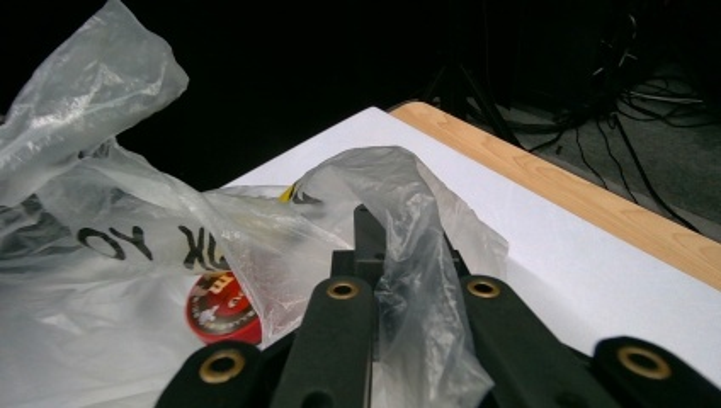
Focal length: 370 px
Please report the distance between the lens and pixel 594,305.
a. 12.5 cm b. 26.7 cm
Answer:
b.
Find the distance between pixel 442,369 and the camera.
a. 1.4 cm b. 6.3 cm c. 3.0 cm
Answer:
b.
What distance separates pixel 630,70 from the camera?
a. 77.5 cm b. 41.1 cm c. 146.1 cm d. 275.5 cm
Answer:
c.
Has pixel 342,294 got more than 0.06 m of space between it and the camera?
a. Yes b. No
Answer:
a.
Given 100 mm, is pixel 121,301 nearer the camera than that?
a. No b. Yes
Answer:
a.
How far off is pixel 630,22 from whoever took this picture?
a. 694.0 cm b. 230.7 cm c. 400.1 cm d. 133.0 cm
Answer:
d.
